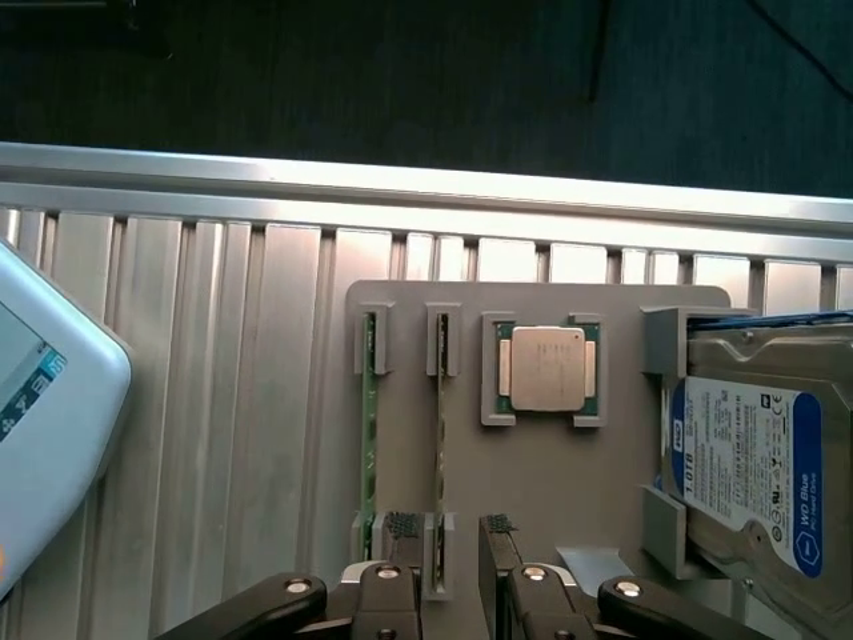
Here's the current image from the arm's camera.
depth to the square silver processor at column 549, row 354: 0.268 metres
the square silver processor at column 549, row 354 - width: 0.037 metres
